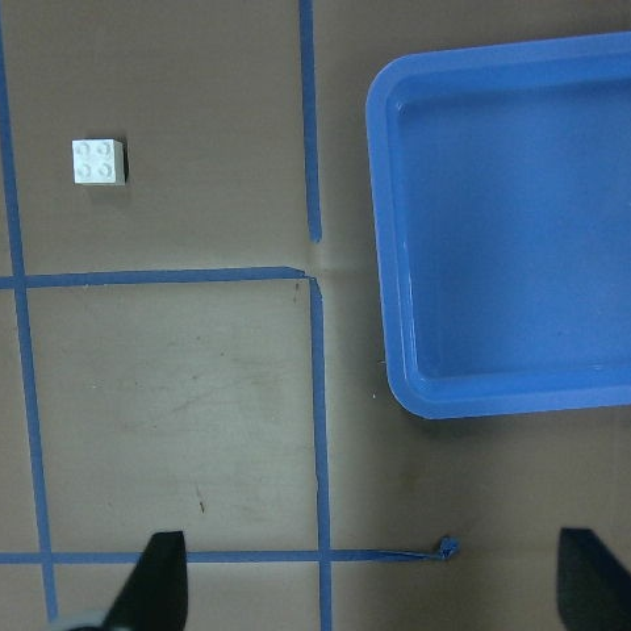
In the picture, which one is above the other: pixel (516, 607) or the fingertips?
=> The fingertips appear above pixel (516, 607) in the picture.
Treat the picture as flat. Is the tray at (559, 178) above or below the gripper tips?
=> In the picture, the tray at (559, 178) is above the gripper tips.
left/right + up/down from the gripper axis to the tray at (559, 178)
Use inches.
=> It's 6.5 inches right and 5.2 inches up.
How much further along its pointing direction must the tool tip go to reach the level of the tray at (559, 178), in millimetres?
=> Close to 319 millimetres.
